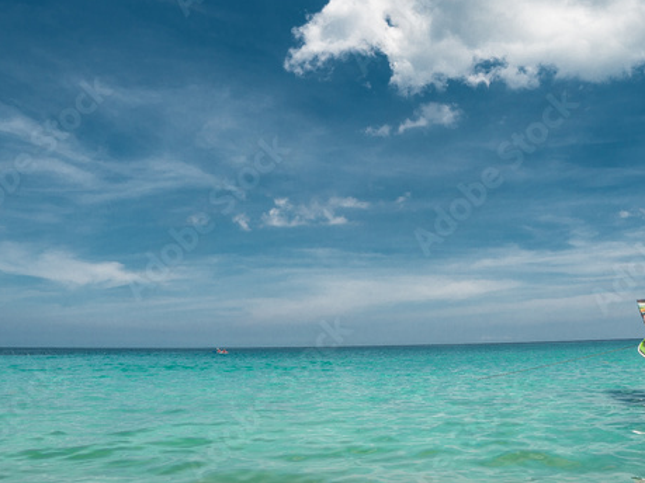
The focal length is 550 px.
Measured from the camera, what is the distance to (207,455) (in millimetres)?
15162

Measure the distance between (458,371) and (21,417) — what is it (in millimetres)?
48059

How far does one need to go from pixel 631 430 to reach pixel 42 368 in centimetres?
7752

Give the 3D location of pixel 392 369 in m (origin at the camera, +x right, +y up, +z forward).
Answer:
(8.97, -16.16, 69.54)

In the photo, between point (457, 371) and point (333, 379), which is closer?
point (333, 379)

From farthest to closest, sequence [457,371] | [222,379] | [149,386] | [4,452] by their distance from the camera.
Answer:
[457,371], [222,379], [149,386], [4,452]

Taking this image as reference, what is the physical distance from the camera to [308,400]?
1199 inches

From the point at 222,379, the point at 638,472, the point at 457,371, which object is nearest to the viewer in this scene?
the point at 638,472

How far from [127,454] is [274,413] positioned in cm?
985

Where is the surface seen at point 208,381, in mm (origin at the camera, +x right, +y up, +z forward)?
(-10074, -12525, 50139)

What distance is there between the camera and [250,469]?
13288 mm

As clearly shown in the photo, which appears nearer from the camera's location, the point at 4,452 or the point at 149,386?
the point at 4,452

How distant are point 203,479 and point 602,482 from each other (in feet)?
27.7

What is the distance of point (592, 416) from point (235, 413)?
48.9 feet

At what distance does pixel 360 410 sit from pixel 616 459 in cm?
1310

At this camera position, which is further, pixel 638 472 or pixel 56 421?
pixel 56 421

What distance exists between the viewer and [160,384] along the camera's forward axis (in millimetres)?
46857

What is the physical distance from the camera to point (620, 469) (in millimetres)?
12408

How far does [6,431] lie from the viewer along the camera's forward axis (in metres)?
20.1

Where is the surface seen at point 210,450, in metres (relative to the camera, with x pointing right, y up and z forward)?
(-3.14, -5.91, 15.95)

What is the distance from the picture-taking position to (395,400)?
29625 millimetres

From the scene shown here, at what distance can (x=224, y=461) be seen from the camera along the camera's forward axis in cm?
1436

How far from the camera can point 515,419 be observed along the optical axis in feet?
68.8
